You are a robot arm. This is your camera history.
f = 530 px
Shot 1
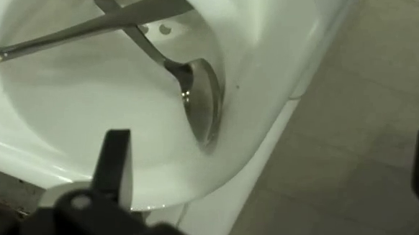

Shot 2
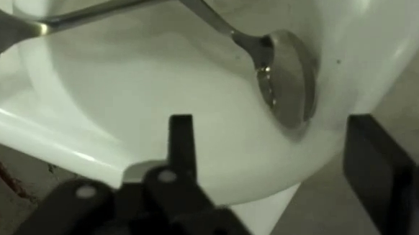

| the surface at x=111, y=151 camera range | 20 cm. |
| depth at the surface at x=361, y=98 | 17 cm. |
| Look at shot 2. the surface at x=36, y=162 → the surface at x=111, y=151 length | 17 cm. |
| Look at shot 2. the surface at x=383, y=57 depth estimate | 16 cm. |
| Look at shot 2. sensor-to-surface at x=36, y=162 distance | 35 cm. |
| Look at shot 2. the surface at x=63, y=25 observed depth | 19 cm. |
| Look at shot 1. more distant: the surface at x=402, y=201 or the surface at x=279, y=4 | The surface at x=402, y=201. |
